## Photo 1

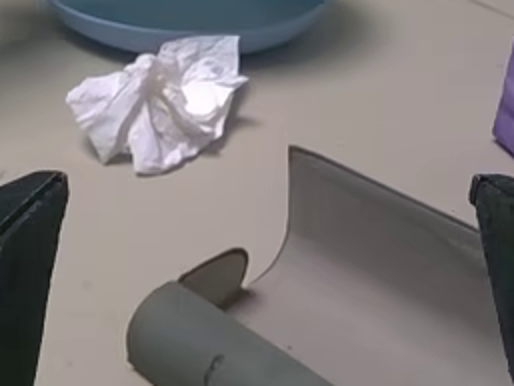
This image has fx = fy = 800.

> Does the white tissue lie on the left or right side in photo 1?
left
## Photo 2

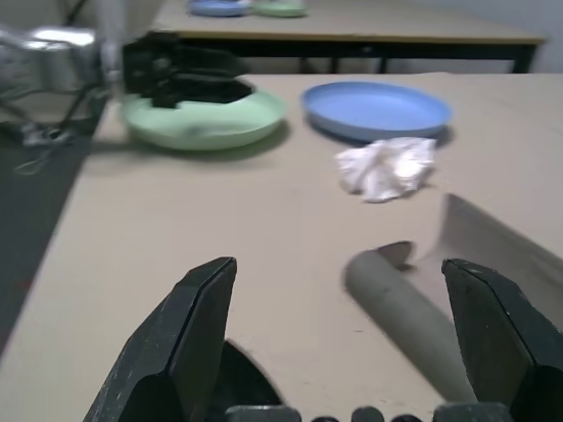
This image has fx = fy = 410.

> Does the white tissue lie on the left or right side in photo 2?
right
